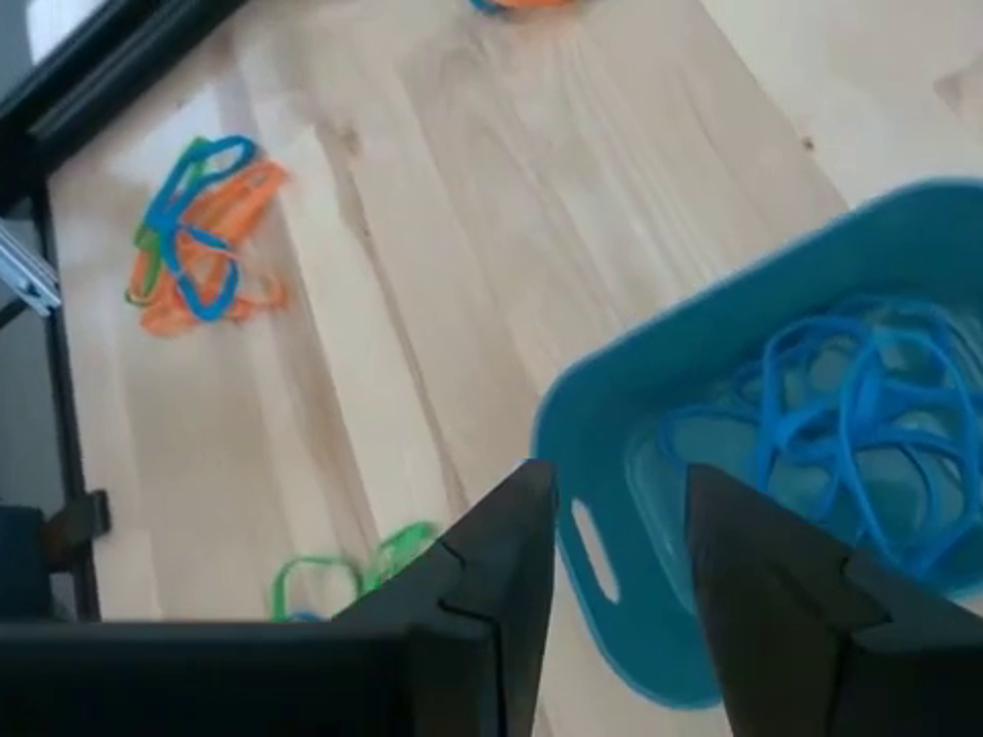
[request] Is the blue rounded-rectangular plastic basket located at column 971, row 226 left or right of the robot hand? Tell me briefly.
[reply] I'd say right.
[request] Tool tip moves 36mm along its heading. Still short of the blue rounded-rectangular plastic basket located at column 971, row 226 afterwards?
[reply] Yes.
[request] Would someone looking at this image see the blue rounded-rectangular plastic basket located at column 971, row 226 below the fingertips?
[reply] No.
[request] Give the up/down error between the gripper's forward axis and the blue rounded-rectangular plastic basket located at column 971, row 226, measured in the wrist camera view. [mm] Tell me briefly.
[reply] Nudge it 29mm up.
